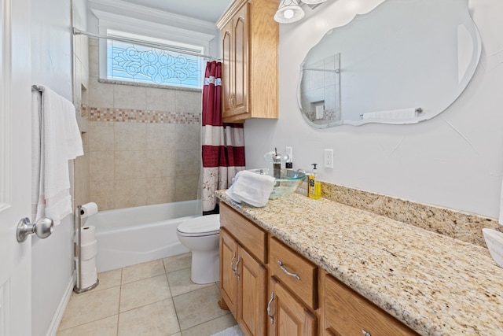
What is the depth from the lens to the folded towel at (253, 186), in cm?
121.9
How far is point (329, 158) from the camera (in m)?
1.443
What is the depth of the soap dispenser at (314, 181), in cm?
144.7
